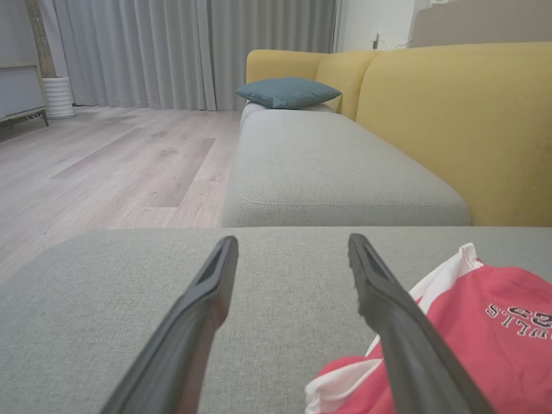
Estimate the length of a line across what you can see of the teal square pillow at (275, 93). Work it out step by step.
Real size ≈ 64.9 cm
Edge pixels: (236, 93), (341, 93)
Size in the image = 341 − 236 = 105 px
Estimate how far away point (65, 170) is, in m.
1.51
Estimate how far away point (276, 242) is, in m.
0.38
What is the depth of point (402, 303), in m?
0.07
